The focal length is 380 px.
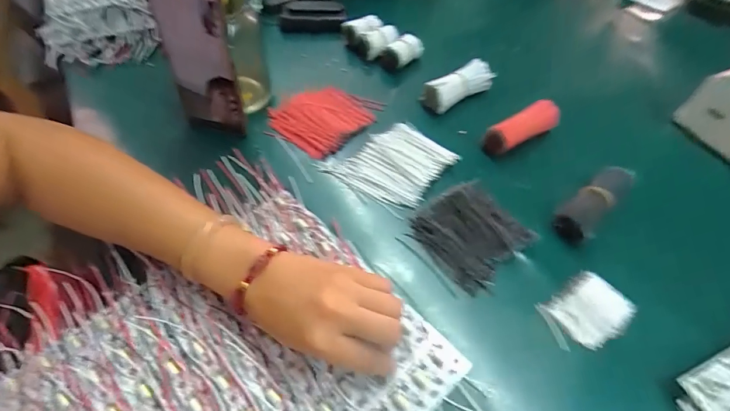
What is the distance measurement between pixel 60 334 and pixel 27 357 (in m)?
0.024

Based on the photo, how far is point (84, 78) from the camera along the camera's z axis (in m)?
0.622

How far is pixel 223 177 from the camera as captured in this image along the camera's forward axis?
410 mm

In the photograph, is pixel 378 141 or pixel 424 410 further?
pixel 378 141

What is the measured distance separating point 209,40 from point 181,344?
277mm

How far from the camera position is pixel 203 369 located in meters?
0.299

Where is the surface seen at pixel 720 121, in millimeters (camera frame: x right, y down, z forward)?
(390, -92, 416)

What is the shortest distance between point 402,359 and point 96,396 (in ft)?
0.765

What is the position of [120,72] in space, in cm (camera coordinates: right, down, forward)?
(-39.0, -21.2, 60.4)

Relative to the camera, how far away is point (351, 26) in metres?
0.531

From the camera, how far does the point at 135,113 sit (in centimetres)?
66.0

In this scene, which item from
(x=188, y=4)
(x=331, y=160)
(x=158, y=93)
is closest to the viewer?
(x=188, y=4)

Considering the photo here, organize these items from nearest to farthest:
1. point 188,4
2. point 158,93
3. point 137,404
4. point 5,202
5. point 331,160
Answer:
point 137,404, point 188,4, point 331,160, point 158,93, point 5,202

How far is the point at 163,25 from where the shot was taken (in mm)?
370

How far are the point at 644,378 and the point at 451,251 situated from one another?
182 mm

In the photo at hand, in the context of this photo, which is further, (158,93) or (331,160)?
(158,93)

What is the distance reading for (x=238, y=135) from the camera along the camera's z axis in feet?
1.490

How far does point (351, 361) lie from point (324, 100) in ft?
1.043

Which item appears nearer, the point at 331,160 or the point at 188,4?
the point at 188,4

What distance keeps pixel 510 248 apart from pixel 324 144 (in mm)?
231

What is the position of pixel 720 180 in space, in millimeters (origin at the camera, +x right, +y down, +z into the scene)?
(393, -27, 419)

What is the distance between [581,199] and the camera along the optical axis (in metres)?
0.388

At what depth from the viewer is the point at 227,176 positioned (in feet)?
1.344
